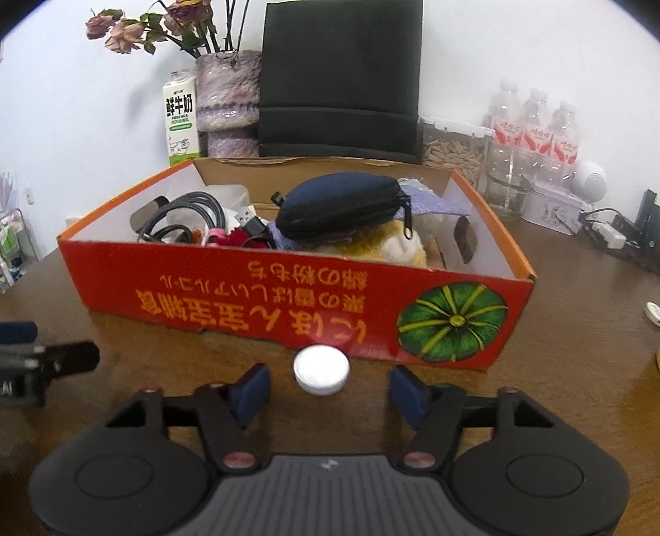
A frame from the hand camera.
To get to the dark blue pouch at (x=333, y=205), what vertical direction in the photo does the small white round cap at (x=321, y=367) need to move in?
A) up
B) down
A

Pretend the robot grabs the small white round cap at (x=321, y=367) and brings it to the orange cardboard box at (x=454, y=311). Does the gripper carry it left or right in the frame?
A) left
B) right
B

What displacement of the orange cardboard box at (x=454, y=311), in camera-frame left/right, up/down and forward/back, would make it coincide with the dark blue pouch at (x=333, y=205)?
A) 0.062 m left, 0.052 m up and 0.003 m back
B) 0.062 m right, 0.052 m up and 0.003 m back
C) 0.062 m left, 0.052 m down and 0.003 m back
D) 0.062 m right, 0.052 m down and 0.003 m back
A

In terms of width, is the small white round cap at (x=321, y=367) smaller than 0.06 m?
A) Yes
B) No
A

